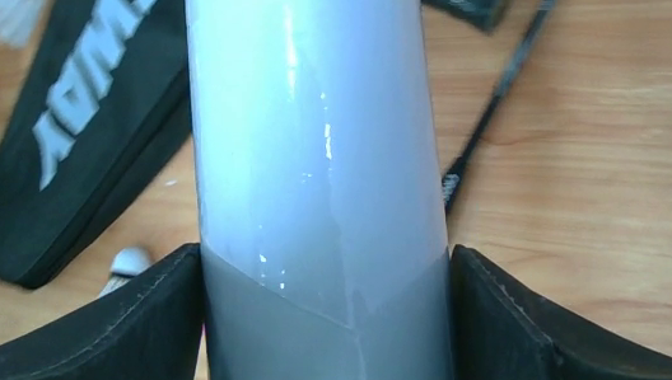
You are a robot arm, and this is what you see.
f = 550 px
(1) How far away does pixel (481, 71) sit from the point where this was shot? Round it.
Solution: 31 cm
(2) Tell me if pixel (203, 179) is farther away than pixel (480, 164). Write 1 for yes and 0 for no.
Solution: 0
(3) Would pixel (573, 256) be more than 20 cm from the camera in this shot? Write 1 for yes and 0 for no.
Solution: 1
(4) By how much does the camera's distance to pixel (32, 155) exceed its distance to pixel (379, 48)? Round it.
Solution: 31 cm
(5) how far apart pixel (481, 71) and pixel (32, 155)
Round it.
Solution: 35 cm
